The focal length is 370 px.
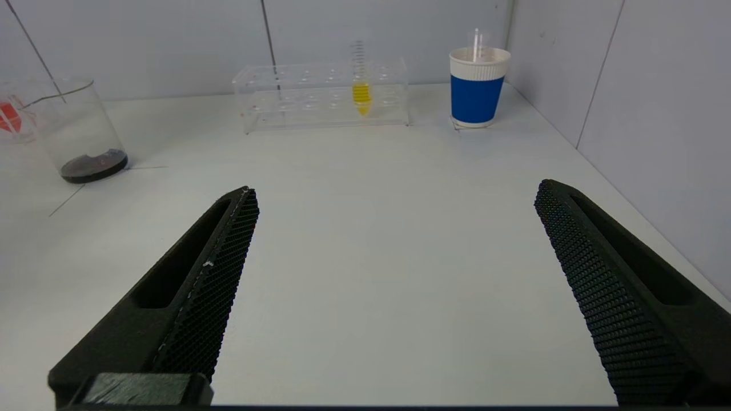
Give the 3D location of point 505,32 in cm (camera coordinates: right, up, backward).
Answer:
(23.4, 30.2, -63.0)

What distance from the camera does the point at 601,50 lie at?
1.305 ft

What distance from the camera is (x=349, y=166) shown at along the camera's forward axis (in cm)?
44.4

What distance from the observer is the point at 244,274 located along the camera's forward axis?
30.7 cm

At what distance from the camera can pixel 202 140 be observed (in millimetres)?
523

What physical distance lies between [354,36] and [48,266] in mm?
523

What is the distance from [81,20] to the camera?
23.57 inches

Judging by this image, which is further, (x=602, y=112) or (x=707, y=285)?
(x=602, y=112)

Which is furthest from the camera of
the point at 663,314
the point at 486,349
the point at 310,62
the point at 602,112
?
the point at 310,62

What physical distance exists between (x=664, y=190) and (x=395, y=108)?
0.34 metres

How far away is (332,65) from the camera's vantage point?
643mm

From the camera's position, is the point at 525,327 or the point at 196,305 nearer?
the point at 196,305

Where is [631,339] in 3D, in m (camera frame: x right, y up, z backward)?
(0.055, -0.027, -0.077)

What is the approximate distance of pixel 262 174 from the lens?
0.44 meters

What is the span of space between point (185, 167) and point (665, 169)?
0.51 meters

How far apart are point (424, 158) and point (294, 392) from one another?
30.4 cm

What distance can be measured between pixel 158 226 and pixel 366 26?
455 millimetres

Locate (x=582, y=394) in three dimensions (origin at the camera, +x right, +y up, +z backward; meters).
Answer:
(0.125, -0.108, -0.216)

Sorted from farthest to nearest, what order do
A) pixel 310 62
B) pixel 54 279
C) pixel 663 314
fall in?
pixel 310 62 → pixel 54 279 → pixel 663 314

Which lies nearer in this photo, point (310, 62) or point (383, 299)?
point (383, 299)

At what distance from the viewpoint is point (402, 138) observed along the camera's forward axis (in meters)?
0.49

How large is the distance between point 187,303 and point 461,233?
0.944ft

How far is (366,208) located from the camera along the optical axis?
1.230ft
